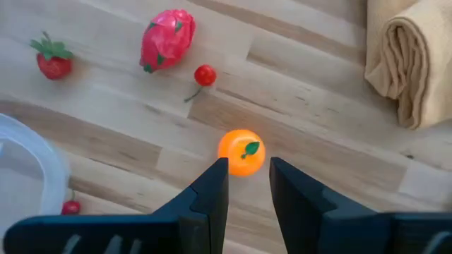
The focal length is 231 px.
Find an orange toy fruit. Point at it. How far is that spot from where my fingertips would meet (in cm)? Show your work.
Where the fingertips would meet: at (252, 167), depth ≈ 10.9 cm
Orange toy fruit: at (241, 151), depth ≈ 24.3 cm
Ahead = object depth - fingertip depth = 24.3 - 10.9 = 13.4 cm
Right of the fingertips ≈ 0.2 cm
Down from the fingertips ≈ 0.6 cm
Straight-line distance = sqrt(ahead^2 + right^2 + down^2) = sqrt(13.4^2 + 0.2^2 + 0.6^2) = 13.4 cm
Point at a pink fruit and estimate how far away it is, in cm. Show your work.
Location: (167, 38)
Edges: (144, 35), (189, 46)
Apparent size = sqrt((189 - 144)^2 + (46 - 35)^2) = 46 px
True size ≈ 4.8 cm
Distance from the camera = focal length * true size / apparent size = 231 * 4.8 / 46 = 24.1 cm
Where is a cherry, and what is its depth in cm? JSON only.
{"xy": [205, 73], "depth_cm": 26.1}
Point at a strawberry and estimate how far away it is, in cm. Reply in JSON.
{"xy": [54, 61], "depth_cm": 25.9}
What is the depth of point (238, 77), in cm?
28.1
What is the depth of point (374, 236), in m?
0.040
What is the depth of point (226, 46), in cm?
27.9
